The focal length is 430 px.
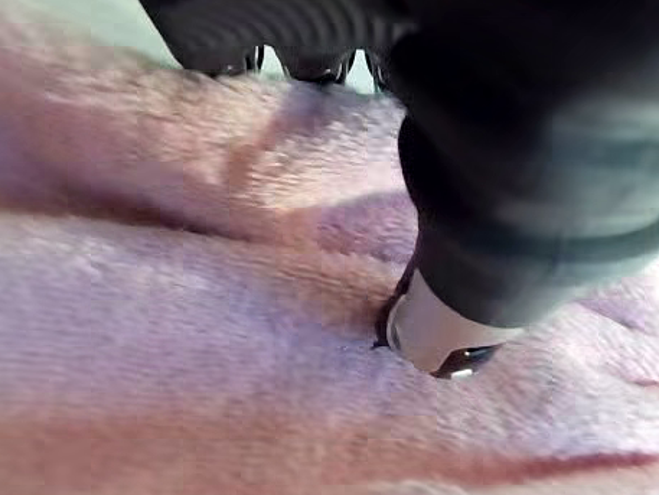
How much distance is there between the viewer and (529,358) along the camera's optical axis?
8.9 centimetres

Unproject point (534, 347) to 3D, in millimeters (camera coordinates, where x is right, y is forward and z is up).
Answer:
(44, 88, -21)

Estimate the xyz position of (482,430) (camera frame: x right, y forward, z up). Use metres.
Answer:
(0.032, 0.088, -0.039)

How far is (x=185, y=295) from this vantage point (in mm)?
99

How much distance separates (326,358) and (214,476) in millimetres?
35

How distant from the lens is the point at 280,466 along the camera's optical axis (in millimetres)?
95

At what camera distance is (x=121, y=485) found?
0.334 ft

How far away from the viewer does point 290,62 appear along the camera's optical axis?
94mm

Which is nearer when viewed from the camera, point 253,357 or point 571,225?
point 571,225

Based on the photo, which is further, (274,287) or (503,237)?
(274,287)

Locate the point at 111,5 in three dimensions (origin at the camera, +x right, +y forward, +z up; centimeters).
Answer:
(-6.2, 13.2, 6.9)

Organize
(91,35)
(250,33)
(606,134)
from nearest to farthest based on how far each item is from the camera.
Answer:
(606,134) → (250,33) → (91,35)

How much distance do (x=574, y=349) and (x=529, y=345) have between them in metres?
0.011

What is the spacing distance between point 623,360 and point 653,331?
1.4cm

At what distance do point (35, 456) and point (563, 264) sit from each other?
117 millimetres

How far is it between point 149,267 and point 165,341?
17 millimetres

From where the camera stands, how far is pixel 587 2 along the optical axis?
0.040 m

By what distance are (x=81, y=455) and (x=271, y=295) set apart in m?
0.056

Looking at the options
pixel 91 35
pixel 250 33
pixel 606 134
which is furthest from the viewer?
pixel 91 35

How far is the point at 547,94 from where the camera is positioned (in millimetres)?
47

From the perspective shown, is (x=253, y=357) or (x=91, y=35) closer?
(x=253, y=357)

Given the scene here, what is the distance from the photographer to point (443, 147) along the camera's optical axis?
60mm

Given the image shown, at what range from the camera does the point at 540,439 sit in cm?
8.7
